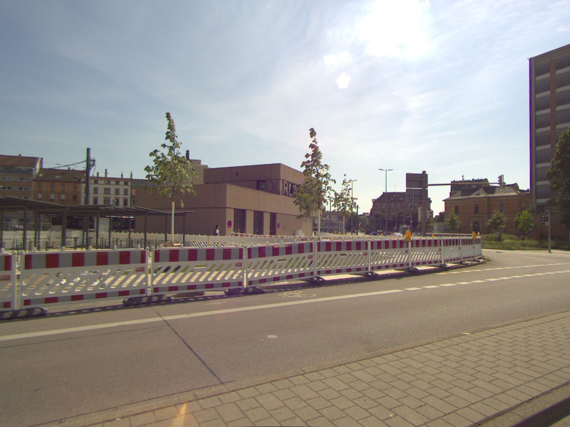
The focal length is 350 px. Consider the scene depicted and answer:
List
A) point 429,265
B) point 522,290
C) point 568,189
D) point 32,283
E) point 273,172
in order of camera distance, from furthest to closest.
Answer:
1. point 568,189
2. point 273,172
3. point 429,265
4. point 32,283
5. point 522,290

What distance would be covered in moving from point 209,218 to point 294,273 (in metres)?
17.6

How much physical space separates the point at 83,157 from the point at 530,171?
3311 inches

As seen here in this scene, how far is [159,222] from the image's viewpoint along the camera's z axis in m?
27.8

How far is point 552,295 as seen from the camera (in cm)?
745

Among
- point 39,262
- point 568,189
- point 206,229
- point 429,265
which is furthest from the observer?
point 568,189

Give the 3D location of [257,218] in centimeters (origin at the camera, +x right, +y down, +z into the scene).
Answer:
(-244, 38, 3046)

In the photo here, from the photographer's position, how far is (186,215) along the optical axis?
26714mm

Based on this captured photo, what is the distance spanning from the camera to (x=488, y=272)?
11.6m

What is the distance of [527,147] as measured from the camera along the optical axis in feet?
251

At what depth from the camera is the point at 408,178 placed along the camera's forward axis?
2869 cm

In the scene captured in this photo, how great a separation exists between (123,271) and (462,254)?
45.0 ft

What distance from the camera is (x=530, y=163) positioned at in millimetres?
75773

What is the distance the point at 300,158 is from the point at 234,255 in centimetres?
901

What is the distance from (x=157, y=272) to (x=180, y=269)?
5.13 ft

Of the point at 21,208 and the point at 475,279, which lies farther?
the point at 21,208

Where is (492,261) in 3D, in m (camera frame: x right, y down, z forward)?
(9.51, 2.10, 16.22)

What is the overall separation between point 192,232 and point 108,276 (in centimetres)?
1205

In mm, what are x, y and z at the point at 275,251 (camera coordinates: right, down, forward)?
(-242, 919, 8852)

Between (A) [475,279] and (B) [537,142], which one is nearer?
(A) [475,279]

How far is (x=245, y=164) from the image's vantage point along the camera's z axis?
3534 cm

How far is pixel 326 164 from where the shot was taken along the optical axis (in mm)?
15940

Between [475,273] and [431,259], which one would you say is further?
[431,259]
